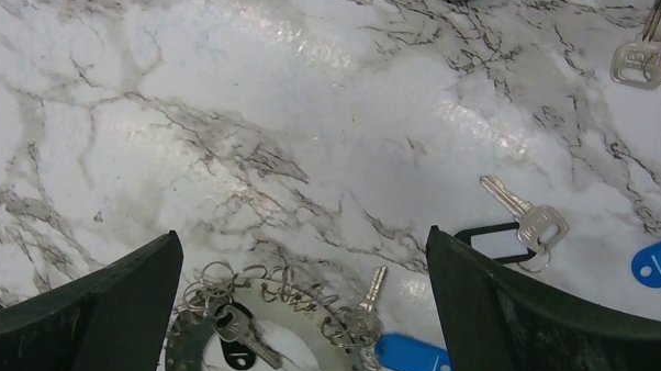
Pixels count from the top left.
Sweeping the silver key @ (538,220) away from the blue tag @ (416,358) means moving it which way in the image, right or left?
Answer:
Right
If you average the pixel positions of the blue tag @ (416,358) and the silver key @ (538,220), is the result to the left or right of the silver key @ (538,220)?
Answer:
Left
